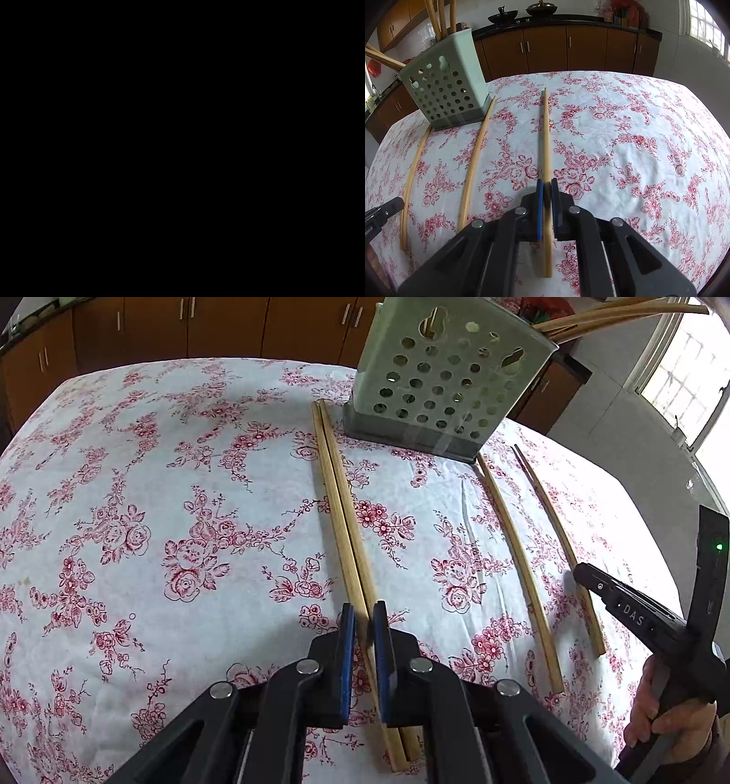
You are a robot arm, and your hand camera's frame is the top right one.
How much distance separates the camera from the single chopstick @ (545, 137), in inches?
roughly 6.5 in
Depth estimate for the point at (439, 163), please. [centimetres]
roughly 15.6 cm
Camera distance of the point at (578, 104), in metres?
roughly 0.208 m
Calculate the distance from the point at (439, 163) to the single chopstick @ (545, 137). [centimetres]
roughly 15.6 cm
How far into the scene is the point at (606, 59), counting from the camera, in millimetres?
roughly 1119 mm
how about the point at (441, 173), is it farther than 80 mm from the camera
yes
